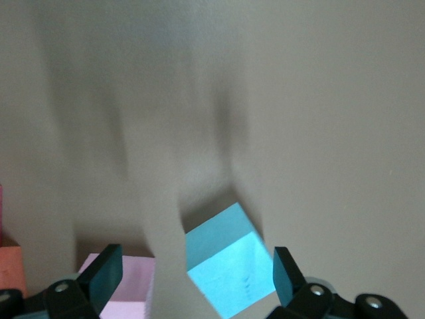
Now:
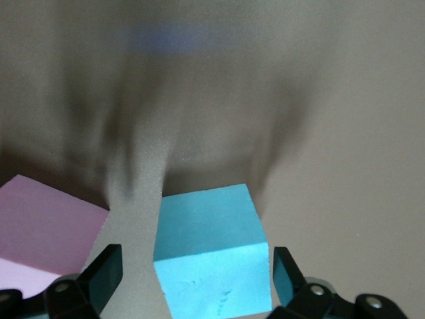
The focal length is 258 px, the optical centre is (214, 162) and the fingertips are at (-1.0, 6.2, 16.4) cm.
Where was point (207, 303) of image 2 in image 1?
[237, 292]
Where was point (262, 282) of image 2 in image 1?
[267, 262]
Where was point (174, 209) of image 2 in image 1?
[195, 237]
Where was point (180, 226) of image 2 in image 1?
[200, 245]
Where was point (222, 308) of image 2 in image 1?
[249, 293]
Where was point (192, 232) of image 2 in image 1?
[208, 245]
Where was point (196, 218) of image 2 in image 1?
[209, 236]
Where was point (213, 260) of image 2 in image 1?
[224, 257]
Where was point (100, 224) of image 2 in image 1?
[152, 270]
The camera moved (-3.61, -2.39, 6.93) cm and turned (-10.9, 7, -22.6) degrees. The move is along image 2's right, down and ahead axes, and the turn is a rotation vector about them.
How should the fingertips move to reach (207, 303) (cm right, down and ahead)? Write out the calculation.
Same point in image 1: (237, 292)
Lens distortion: small
Without the rotation = (237, 292) rotated by (10.9, -7, 22.6) degrees = (166, 230)
Parallax in y = 230 - 303 = -73 px
Pixels from centre = 230 - 162 = 68 px
Depth = (focal length * move down - pixels from centre * move ahead) / parallax = (258 * (-2.39) - 68 * 6.93) / (-73) = (-616.62 - 471.24) / (-73) = -1087.86 / (-73) = 14.9 cm
Right of the camera = (x - centre x) * depth / focal length = (207 - 214) * 14.9 / 258 = -0.4 cm
Down from the camera = (y - centre y) * depth / focal length = (303 - 162) * 14.9 / 258 = 8.1 cm
Offset = (right, down, depth) - fingertips = (-0.4, 8.1, 14.9) - (-1.0, 6.2, 16.4) = (0.6, 1.9, -1.5) cm
Would the fingertips close on that exact spot? no
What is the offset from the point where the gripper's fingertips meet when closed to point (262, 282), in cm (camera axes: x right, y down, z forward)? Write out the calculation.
Same point in image 1: (267, 262)
Lens distortion: small
Without the rotation = (267, 262) rotated by (10.9, -7, 22.6) degrees = (203, 215)
Parallax in y = 215 - 282 = -67 px
Pixels from centre = 215 - 162 = 53 px
Depth = (focal length * move down - pixels from centre * move ahead) / parallax = (258 * (-2.39) - 53 * 6.93) / (-67) = (-616.62 - 367.29) / (-67) = -983.91 / (-67) = 14.7 cm
Right of the camera = (x - centre x) * depth / focal length = (262 - 214) * 14.7 / 258 = 2.7 cm
Down from the camera = (y - centre y) * depth / focal length = (282 - 162) * 14.7 / 258 = 6.8 cm
Offset = (right, down, depth) - fingertips = (2.7, 6.8, 14.7) - (-1.0, 6.2, 16.4) = (3.7, 0.6, -1.7) cm
Would the fingertips close on that exact spot? maybe
